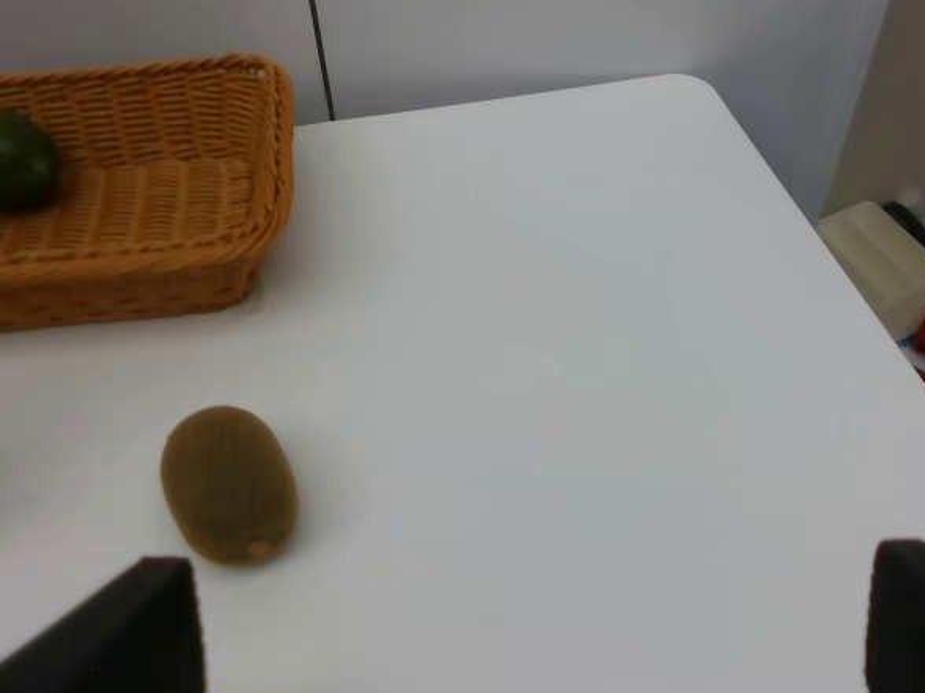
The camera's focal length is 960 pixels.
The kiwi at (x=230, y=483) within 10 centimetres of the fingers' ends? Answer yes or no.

No.

